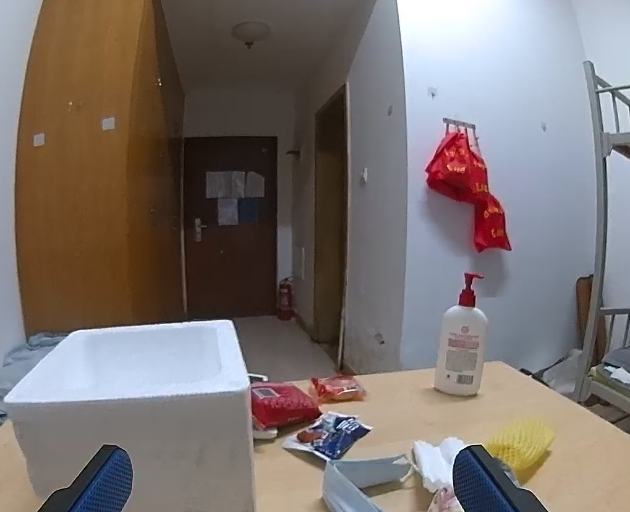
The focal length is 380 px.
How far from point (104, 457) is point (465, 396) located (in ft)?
1.94

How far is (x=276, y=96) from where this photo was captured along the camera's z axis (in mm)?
4130

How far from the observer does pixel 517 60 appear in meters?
1.88

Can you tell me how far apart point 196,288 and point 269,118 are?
6.860 ft

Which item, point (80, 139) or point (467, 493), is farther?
point (80, 139)

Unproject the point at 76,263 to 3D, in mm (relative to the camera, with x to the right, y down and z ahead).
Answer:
(-1069, -13, 1485)

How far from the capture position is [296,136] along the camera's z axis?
158.56 inches

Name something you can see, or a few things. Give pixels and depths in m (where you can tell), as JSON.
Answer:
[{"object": "yellow foam net", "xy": [522, 441]}, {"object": "white foam box", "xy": [160, 432], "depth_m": 0.210}, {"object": "lotion pump bottle", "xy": [461, 349], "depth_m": 0.557}]

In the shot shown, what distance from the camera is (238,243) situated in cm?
415.2

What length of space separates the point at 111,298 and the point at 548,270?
2382 millimetres

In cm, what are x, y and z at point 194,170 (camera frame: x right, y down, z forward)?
(-129.2, -98.1, 398.6)

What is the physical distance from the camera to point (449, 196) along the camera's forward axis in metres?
1.74

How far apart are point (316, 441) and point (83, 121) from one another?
1720mm

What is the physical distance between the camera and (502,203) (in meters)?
1.88

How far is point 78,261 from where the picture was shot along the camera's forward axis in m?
1.49

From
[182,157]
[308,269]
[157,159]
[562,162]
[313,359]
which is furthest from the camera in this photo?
[182,157]

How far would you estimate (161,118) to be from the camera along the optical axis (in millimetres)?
2411
